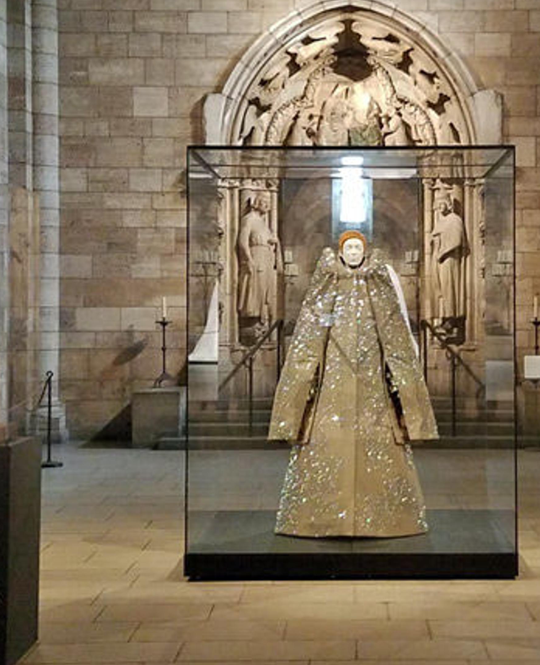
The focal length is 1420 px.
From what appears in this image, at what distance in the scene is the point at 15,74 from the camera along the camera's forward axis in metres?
14.2

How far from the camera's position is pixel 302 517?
307 inches

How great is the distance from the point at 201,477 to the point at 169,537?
105cm

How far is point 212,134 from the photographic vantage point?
1455 centimetres

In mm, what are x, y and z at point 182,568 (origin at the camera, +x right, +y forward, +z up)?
(-466, 7745, -1259)

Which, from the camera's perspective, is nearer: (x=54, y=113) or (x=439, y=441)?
(x=439, y=441)

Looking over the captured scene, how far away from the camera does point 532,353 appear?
571 inches

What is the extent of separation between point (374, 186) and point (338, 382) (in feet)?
4.62

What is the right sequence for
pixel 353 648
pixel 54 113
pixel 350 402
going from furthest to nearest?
pixel 54 113, pixel 350 402, pixel 353 648

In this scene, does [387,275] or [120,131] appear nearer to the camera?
[387,275]

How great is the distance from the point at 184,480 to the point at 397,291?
2.83 metres

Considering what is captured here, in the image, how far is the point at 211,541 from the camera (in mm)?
7847

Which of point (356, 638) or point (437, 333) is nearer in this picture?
point (356, 638)

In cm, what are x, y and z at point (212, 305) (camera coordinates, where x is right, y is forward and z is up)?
(-35, 869, 17)

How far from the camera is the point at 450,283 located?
952 cm

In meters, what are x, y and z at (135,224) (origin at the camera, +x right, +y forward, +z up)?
(-1.40, 14.74, 1.13)

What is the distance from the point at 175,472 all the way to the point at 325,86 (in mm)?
5060

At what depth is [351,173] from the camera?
8.41 meters

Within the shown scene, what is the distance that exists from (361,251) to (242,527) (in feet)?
5.72

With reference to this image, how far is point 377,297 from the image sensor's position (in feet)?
25.8

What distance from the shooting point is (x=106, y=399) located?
581 inches

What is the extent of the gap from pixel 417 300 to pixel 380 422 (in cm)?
270

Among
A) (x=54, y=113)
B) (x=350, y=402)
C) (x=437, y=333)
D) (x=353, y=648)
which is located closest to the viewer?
(x=353, y=648)
